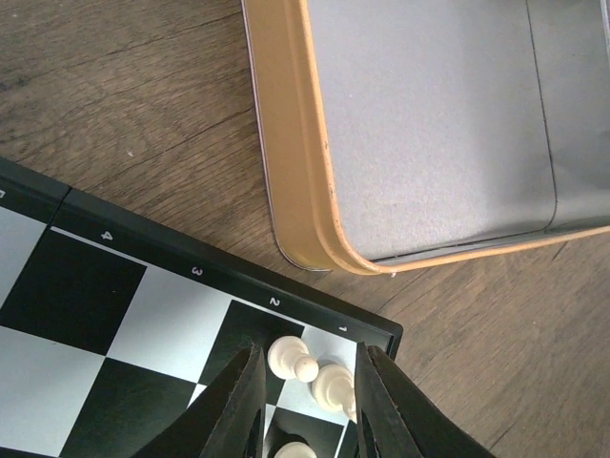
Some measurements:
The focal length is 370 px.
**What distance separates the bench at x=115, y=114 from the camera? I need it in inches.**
About 5.6 inches.

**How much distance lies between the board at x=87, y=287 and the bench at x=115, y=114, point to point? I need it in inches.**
About 2.6 inches.

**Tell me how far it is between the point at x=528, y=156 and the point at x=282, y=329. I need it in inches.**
About 7.2 inches.

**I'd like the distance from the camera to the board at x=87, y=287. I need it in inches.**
About 4.7 inches.

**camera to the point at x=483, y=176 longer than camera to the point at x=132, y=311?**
Yes.

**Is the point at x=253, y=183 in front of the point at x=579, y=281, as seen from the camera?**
Yes.

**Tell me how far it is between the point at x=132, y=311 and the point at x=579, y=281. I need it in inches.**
About 10.3 inches.

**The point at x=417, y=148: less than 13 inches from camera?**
Yes.

